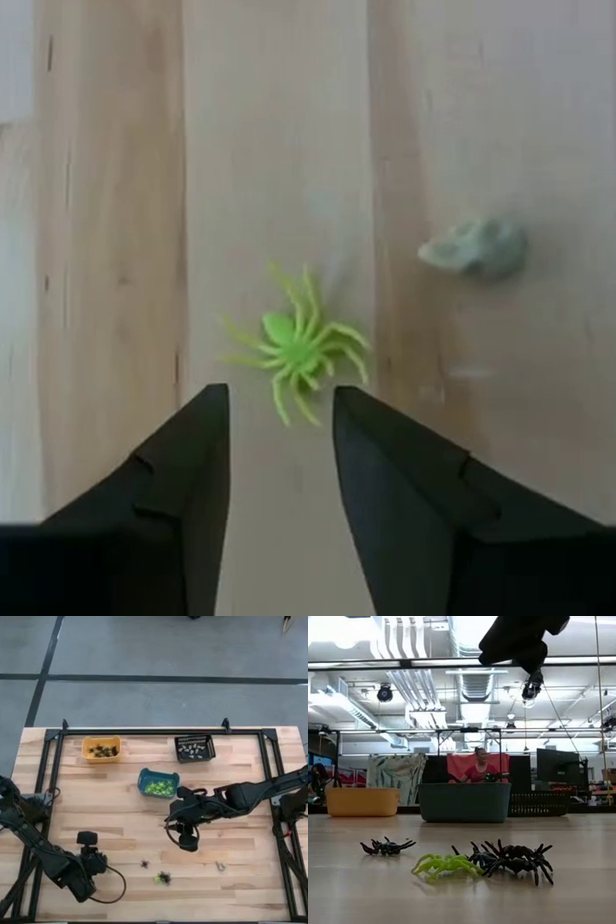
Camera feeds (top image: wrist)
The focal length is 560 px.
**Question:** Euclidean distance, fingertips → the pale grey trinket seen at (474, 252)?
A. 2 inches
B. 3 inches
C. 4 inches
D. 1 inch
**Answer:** A.

